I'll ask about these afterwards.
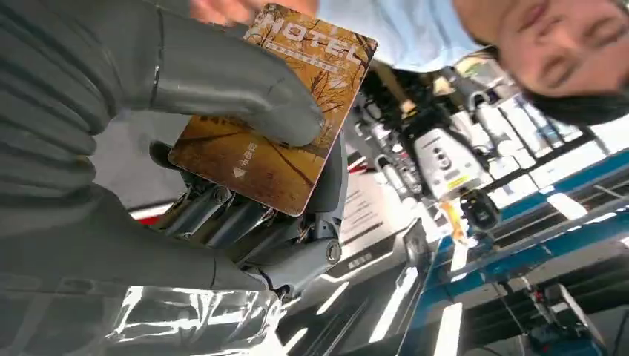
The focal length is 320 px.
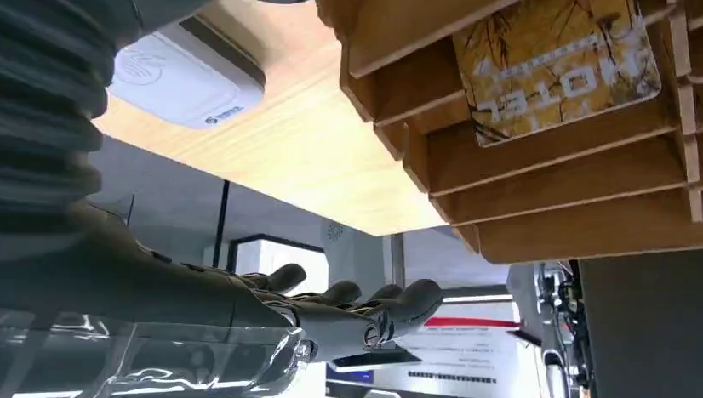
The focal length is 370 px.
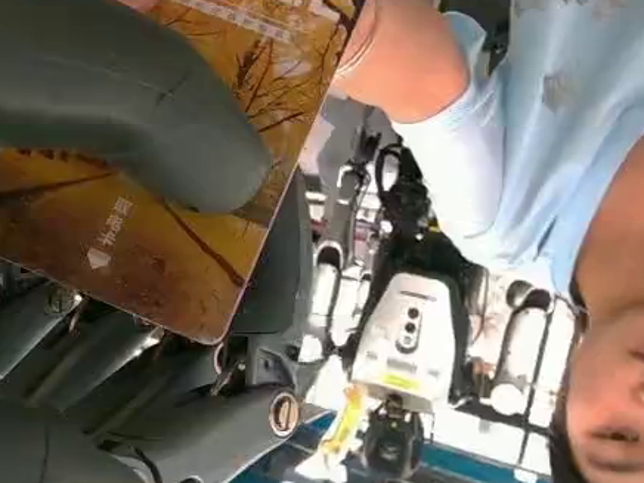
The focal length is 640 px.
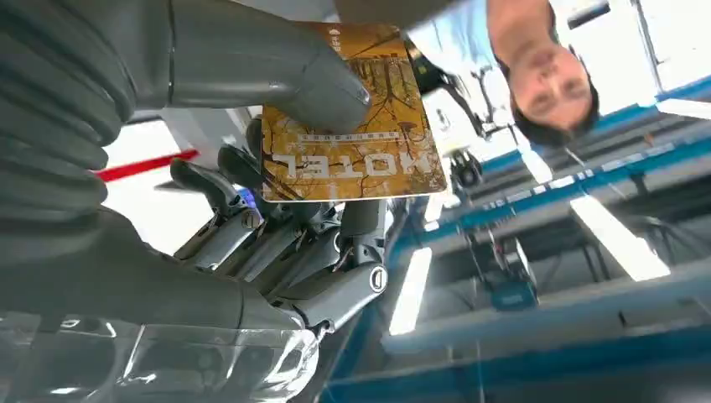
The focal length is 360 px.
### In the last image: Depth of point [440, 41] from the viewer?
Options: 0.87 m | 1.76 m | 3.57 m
0.87 m

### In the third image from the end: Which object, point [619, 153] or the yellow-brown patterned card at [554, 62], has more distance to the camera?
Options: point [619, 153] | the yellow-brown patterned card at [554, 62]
point [619, 153]

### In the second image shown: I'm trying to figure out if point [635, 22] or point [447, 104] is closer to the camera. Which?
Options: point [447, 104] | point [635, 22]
point [635, 22]

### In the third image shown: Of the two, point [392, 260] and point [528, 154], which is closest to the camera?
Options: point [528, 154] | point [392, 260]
point [528, 154]

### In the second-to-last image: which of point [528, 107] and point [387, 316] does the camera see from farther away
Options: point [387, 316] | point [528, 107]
point [387, 316]

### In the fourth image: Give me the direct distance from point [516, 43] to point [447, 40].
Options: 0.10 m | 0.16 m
0.16 m

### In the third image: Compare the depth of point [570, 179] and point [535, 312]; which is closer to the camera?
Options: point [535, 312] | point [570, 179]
point [570, 179]

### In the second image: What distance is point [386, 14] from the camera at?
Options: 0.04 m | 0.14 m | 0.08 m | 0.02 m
0.14 m

